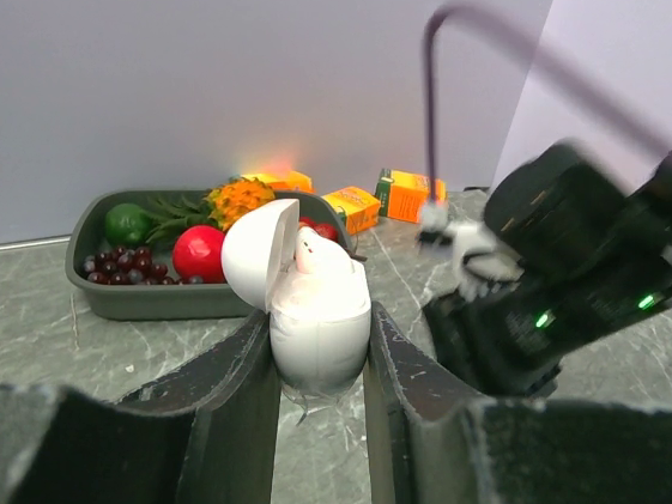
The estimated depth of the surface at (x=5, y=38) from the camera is 57 cm.
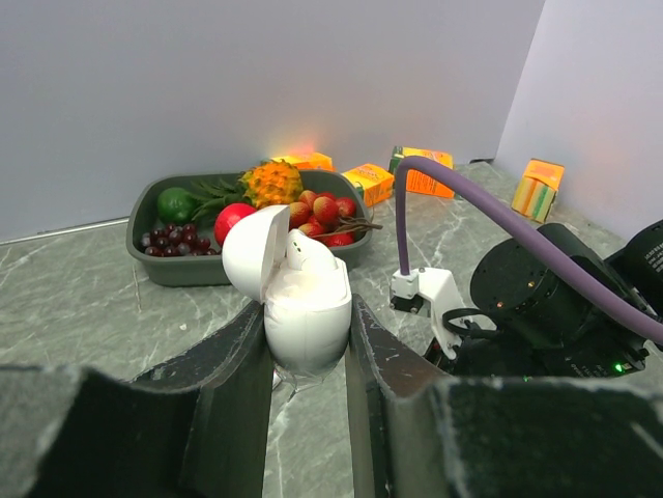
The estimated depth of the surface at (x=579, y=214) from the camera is 82 cm.
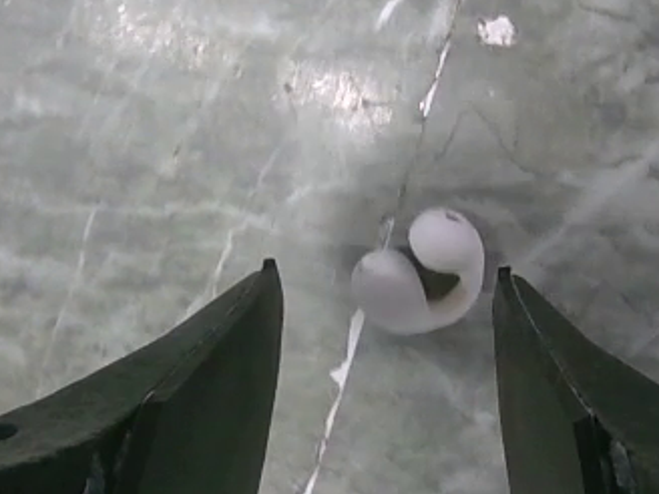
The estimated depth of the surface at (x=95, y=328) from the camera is 20 cm.
